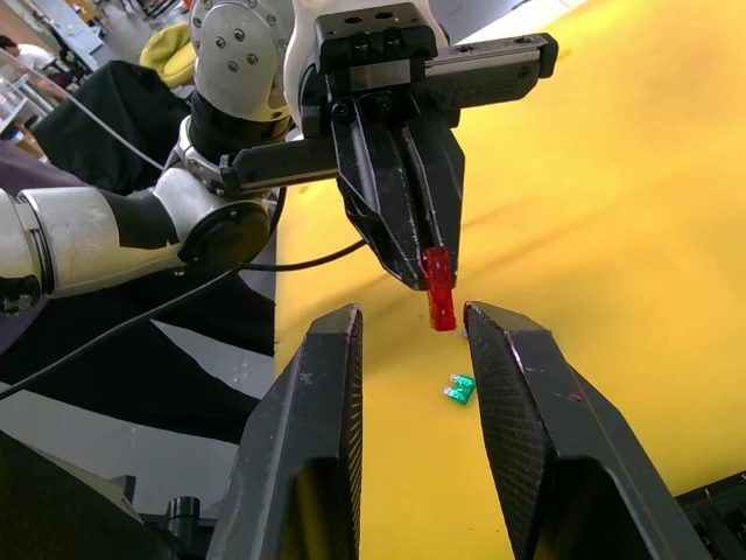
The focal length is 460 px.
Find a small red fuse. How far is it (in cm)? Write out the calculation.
Location: (436, 256)
Opposite edges: (435, 247), (444, 330)
Apparent span = √((444 − 435)² + (330 − 247)²) = 83 px
Real span ≈ 1.8 cm
Distance = focal length × real span / apparent span = 460 × 1.8 / 83 = 10.0 cm
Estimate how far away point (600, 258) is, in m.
0.295
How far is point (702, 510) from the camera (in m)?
0.187
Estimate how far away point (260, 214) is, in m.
0.308
